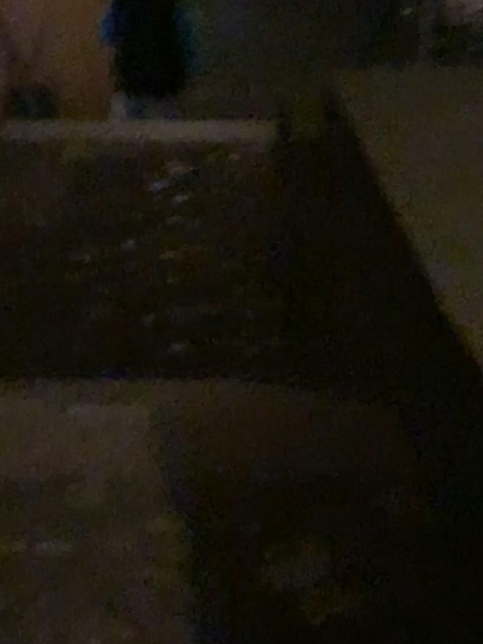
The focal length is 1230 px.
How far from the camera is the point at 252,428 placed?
2.55 m

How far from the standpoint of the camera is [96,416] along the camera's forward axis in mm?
2553

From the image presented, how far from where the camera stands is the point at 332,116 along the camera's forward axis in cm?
318

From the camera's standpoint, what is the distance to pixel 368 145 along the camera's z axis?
9.69ft

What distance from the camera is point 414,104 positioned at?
323 cm

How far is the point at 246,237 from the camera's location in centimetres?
493

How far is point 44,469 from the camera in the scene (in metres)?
2.38

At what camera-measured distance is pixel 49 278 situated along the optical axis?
4564 mm

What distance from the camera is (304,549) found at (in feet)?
7.19
